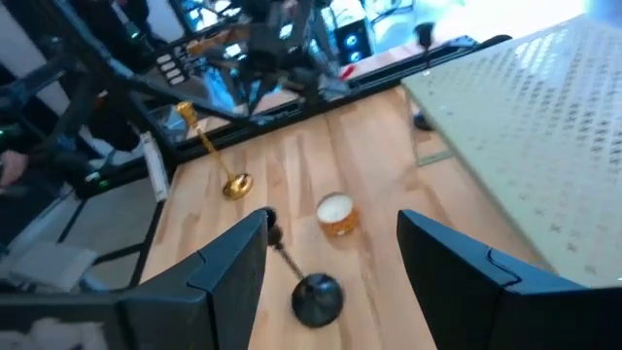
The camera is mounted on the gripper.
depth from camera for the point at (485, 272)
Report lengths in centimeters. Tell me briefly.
The range from the camera to the point at (485, 272) is 6.4cm.
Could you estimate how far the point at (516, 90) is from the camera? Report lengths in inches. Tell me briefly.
The distance between the lens and the point at (516, 90) is 13.0in.
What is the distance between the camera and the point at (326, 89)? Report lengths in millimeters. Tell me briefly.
The distance from the camera to the point at (326, 89) is 717mm.
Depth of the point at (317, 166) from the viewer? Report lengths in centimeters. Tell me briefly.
From the lens, the point at (317, 166) is about 58.8cm away.
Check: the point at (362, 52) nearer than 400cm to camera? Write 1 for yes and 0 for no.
1
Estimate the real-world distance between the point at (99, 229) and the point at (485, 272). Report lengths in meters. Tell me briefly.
The segment joining the point at (99, 229) and the point at (485, 272) has a length of 0.858m.
